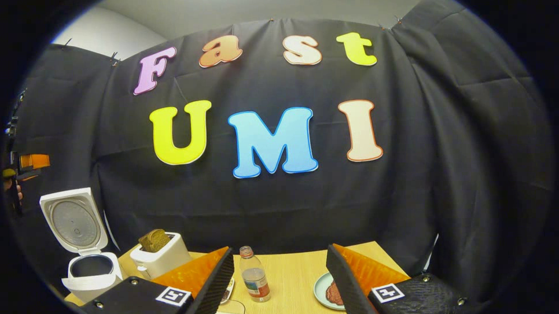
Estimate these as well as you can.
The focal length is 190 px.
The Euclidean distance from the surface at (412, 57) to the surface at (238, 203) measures 130.5 cm.
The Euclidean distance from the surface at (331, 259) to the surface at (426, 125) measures 92.5 cm.
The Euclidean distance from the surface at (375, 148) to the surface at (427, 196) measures 37.7 cm.
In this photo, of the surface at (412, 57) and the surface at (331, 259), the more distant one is the surface at (412, 57).
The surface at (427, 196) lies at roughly 64.8 cm from the camera.
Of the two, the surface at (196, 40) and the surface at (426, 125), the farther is the surface at (196, 40).
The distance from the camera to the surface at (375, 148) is 76.0 cm.
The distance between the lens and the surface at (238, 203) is 75.6 cm.
